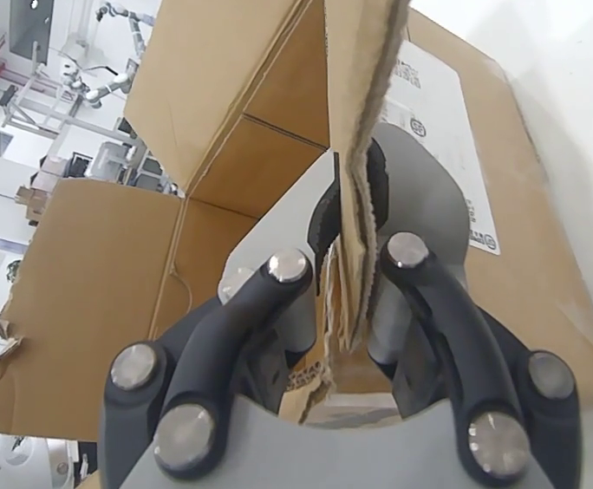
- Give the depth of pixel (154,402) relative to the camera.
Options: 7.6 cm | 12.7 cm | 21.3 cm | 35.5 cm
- 7.6 cm
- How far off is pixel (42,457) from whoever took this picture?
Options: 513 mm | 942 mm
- 513 mm
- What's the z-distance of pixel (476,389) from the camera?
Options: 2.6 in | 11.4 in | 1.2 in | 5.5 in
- 2.6 in
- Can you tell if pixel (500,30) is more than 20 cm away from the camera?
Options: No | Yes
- Yes
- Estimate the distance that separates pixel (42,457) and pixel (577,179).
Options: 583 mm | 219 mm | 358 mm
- 583 mm
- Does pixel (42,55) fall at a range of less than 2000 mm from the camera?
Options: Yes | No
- No
